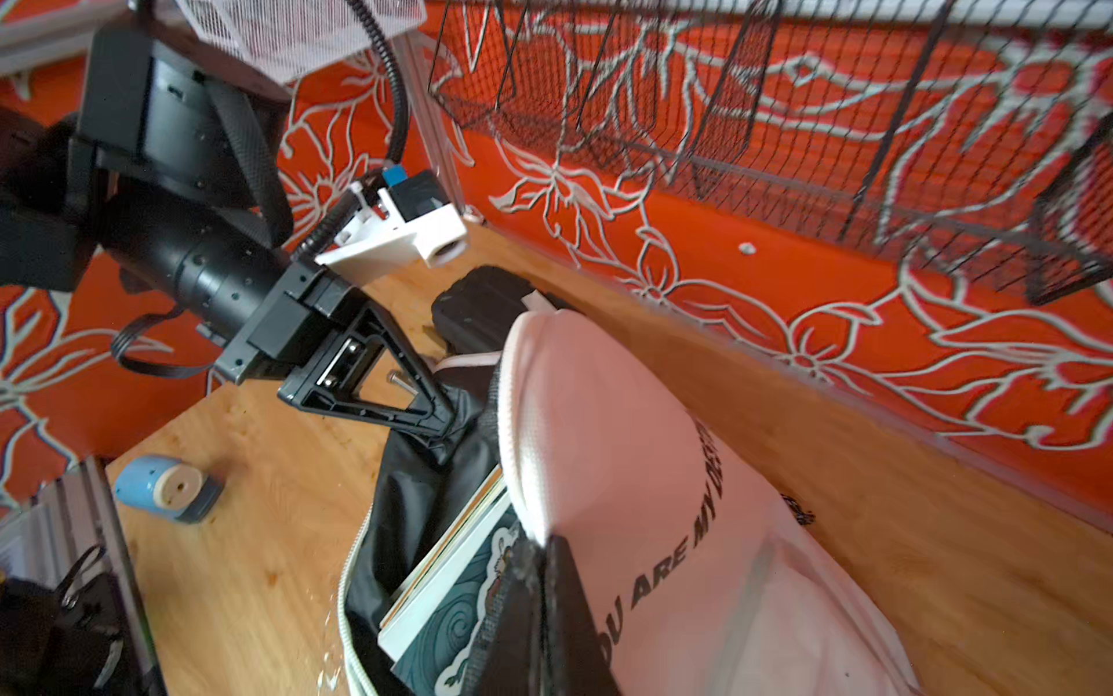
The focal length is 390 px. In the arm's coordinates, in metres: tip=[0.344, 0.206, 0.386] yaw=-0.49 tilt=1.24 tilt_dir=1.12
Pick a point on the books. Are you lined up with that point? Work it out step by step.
Books: pixel (458, 577)
Spot straight below the gripper: (547, 561)
Gap right in the picture ≈ -0.057 m
Gap up in the picture ≈ 0.025 m (as if seen from straight overhead; perspective puts the point's pixel below the landing spot)
Picture right, in the arm's axes = (cos(yaw), sin(yaw)) = (cos(-0.49), sin(-0.49)) = (0.882, -0.471)
Picture up, in the arm's axes = (-sin(yaw), cos(yaw)) = (0.471, 0.882)
Move = gap right × picture right + gap up × picture up = -0.057 × (0.882, -0.471) + 0.025 × (0.471, 0.882) = (-0.038, 0.049) m
Goal = tip + move = (0.344, 0.206) + (-0.038, 0.049) = (0.306, 0.255) m
Distance to move = √((-0.038)² + 0.049²) = 0.062 m
Lined up (within 0.02 m)? 0.062 ≥ 0.02, so no
